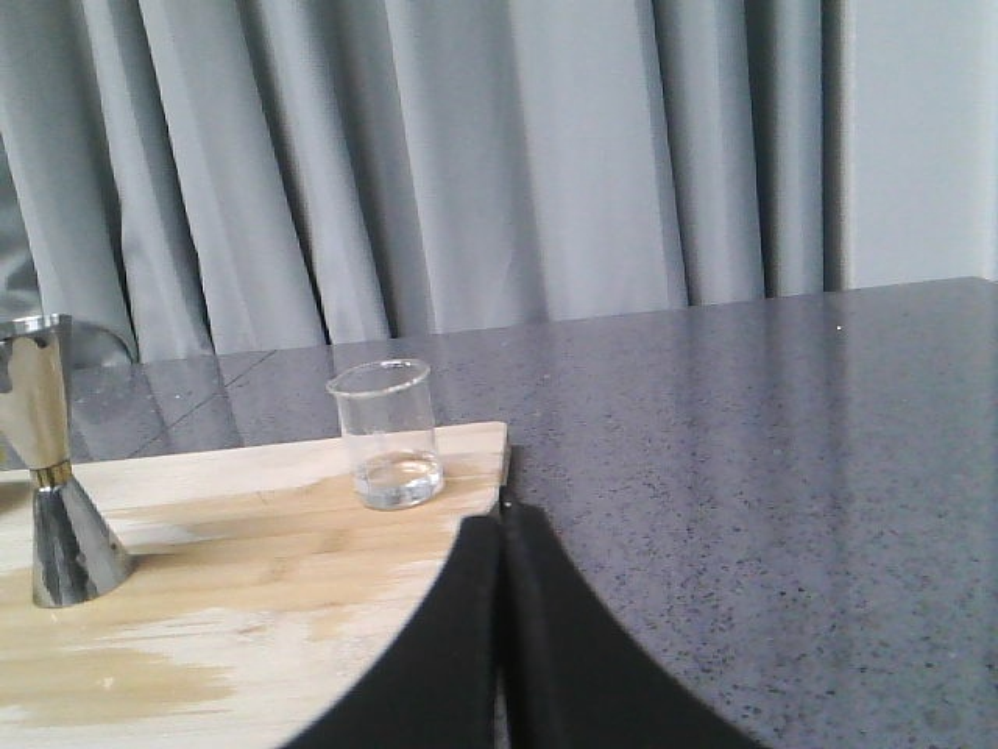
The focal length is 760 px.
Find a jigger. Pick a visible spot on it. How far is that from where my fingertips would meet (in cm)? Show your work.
Where the fingertips would meet: at (509, 565), depth ≈ 11.7 cm
Jigger: at (81, 560), depth ≈ 32.1 cm
Ahead = object depth − fingertip depth = 32.1 − 11.7 = 20.4 cm
Right of the fingertips ≈ -17.7 cm
Down from the fingertips ≈ 5.3 cm
Distance = √(ahead² + right² + down²) = √(20.4² + (-17.7)² + 5.3²) = 27.5 cm
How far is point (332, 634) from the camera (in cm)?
27.3
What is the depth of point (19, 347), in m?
0.289
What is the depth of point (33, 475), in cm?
31.5
